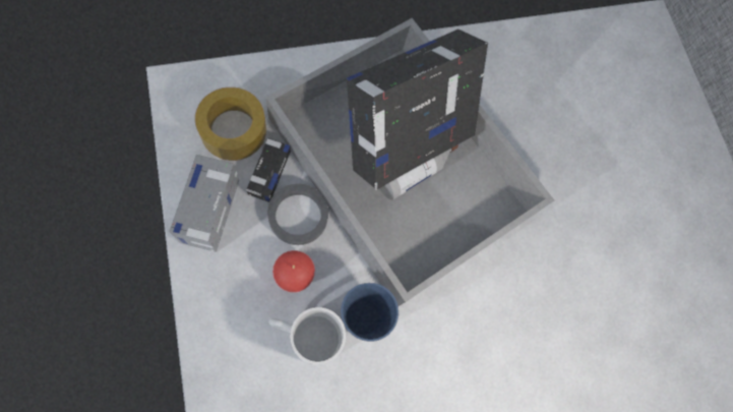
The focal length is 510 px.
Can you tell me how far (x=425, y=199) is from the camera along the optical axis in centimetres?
89.7

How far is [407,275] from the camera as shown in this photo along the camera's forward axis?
0.853 m

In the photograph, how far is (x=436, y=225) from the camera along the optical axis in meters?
0.885

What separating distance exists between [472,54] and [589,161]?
1.175ft

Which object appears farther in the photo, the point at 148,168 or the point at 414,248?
the point at 148,168

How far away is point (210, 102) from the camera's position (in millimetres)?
855

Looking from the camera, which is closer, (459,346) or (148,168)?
(459,346)

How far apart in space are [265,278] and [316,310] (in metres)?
0.135

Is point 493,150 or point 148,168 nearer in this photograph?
point 493,150

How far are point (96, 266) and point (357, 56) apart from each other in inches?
40.39

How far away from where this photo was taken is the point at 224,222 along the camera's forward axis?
0.830m

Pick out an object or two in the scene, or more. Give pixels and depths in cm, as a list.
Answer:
- mug (315, 335): 80.4 cm
- box (268, 170): 84.9 cm

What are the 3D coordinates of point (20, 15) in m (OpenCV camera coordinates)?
(-1.132, -0.623, 1.637)

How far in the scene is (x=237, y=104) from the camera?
88.3cm

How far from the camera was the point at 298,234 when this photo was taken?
854 millimetres

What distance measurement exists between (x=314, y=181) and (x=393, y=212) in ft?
0.477

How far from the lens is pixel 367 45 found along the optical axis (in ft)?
2.927

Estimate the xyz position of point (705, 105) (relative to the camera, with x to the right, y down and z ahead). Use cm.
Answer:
(65.1, -19.3, 102.8)
